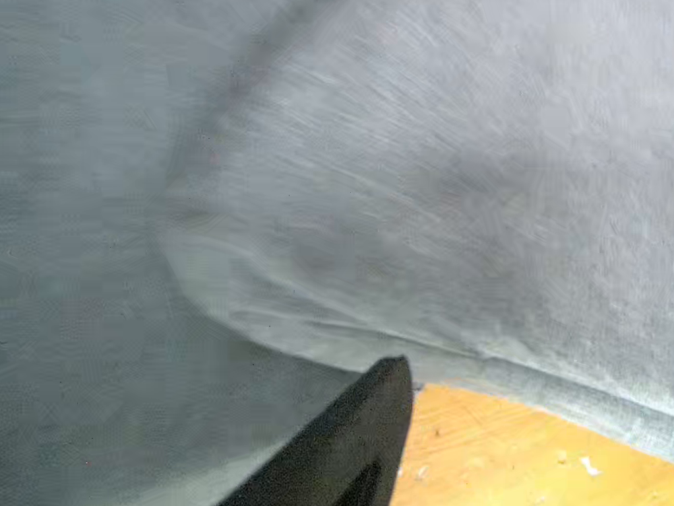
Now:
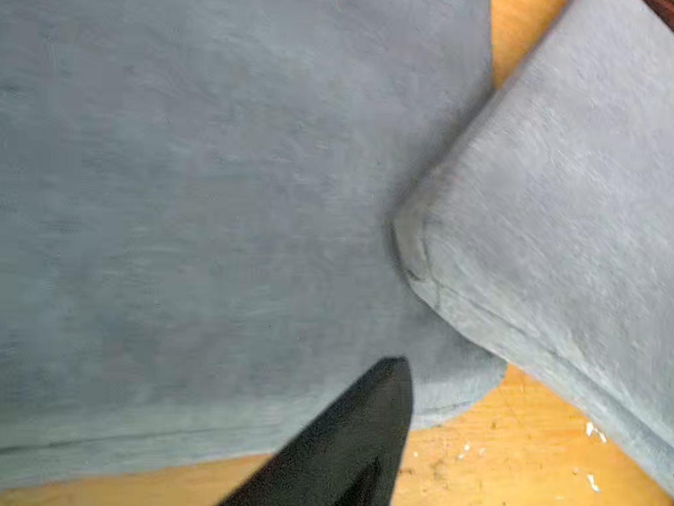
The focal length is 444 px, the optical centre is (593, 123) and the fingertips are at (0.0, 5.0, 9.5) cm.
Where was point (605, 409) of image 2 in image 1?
[577, 406]
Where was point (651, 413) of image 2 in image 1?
[651, 391]
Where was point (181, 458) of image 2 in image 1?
out of view
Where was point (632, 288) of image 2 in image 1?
[601, 229]
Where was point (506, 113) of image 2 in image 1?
[358, 5]
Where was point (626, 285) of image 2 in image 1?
[593, 226]
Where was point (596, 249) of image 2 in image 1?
[539, 186]
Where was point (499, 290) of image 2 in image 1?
[349, 296]
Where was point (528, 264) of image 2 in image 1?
[406, 239]
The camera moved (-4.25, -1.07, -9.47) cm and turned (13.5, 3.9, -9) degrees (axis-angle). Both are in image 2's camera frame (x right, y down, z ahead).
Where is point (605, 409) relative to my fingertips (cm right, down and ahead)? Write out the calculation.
In image 1: (577, 406)
Lens distortion: small
Without the rotation = (577, 406) rotated by (-13.5, -3.9, 9) degrees = (476, 576)
Shift in y = 576 - 409 = 167 px
Pixels from centre = 576 - 123 = 453 px
Depth = (focal length · move down - pixels from centre · move ahead) / shift = (444 · (-1.07) - 453 · (-9.47)) / 167 = (-475.08 - (-4289.91)) / 167 = 3814.83 / 167 = 22.8 cm
Right of the camera ≈ 0.6 cm
Down from the camera ≈ 13.7 cm
Offset = (right, down, depth) - fingertips = (0.6, 13.7, 22.8) - (0.0, 5.0, 9.5) = (0.6, 8.7, 13.3) cm
Would closing now pinch that exact spot? no
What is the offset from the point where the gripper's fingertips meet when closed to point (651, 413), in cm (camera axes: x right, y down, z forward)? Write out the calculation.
In image 1: (651, 391)
Lens distortion: small
Without the rotation = (651, 391) rotated by (-13.5, -3.9, 9) degrees = (569, 564)
Shift in y = 564 - 413 = 151 px
Pixels from centre = 564 - 123 = 441 px
Depth = (focal length · move down - pixels from centre · move ahead) / shift = (444 · (-1.07) - 441 · (-9.47)) / 151 = (-475.08 - (-4176.27)) / 151 = 3701.19 / 151 = 24.5 cm
Right of the camera ≈ 3.2 cm
Down from the camera ≈ 15.0 cm
Offset = (right, down, depth) - fingertips = (3.2, 15.0, 24.5) - (0.0, 5.0, 9.5) = (3.2, 10.0, 15.0) cm
Would closing now pinch that exact spot? no
